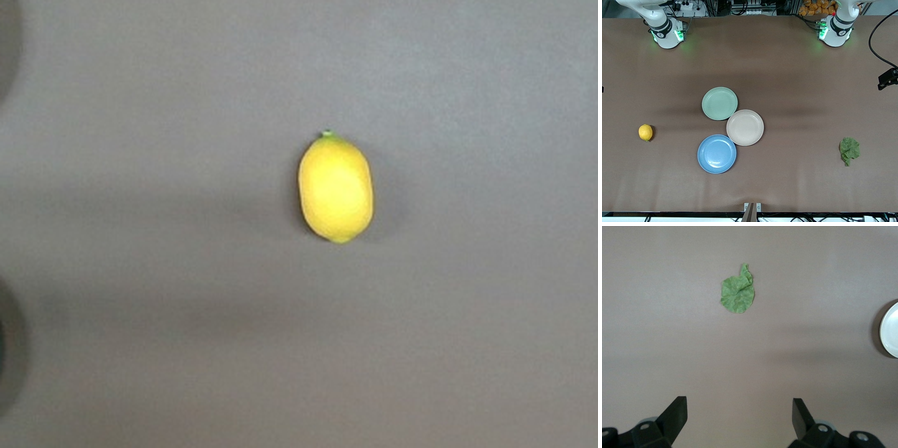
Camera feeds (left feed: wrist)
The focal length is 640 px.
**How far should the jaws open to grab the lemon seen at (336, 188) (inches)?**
2.4

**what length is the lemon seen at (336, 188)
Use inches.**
3.4

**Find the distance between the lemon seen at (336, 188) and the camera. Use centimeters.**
50.2

